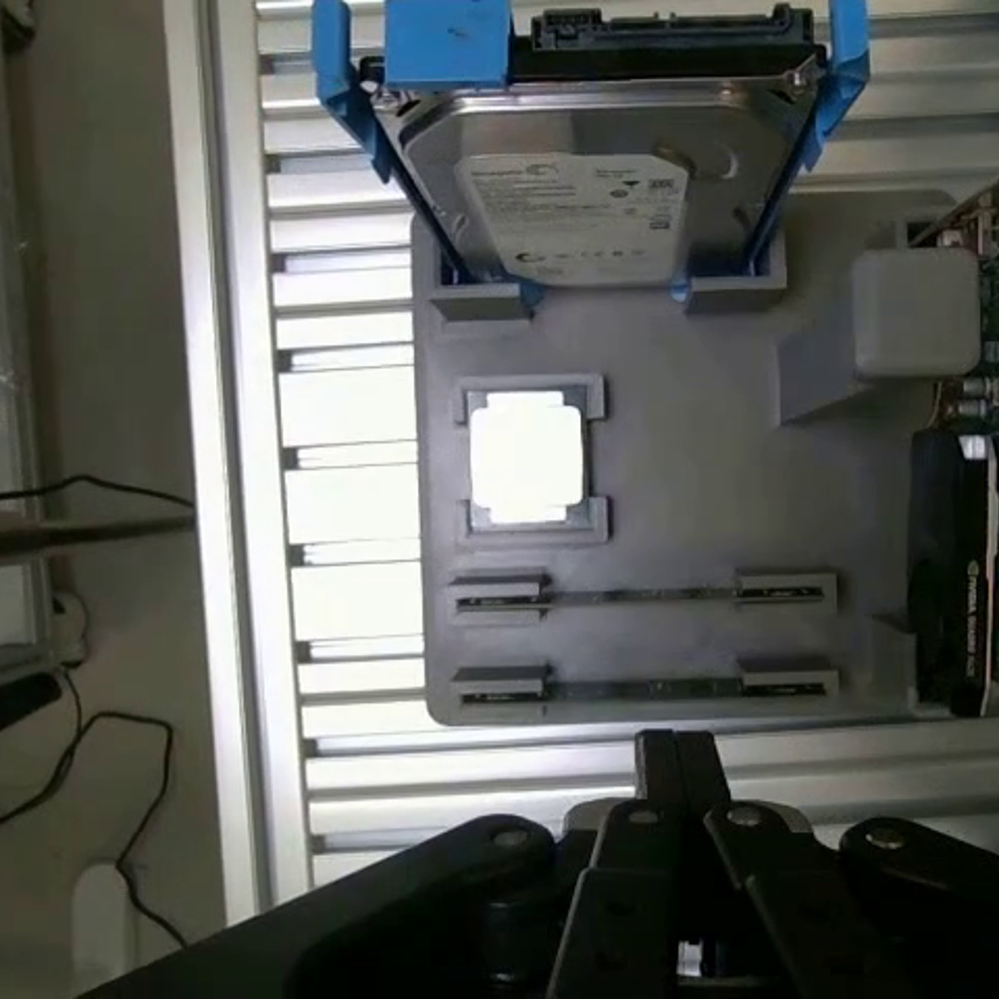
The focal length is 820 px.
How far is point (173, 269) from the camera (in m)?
1.117
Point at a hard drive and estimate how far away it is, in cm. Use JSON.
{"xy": [629, 155], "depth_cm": 20.4}
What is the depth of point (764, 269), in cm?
29.2
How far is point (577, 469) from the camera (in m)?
0.312
